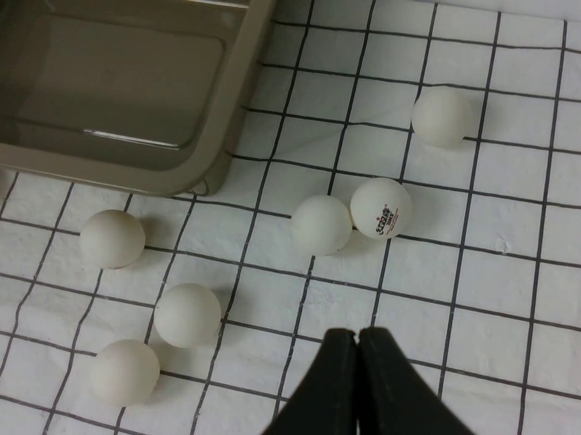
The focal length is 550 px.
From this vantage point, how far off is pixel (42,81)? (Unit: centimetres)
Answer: 46 centimetres
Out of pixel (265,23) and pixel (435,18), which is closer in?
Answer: Pixel (265,23)
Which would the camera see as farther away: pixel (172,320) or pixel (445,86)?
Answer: Pixel (445,86)
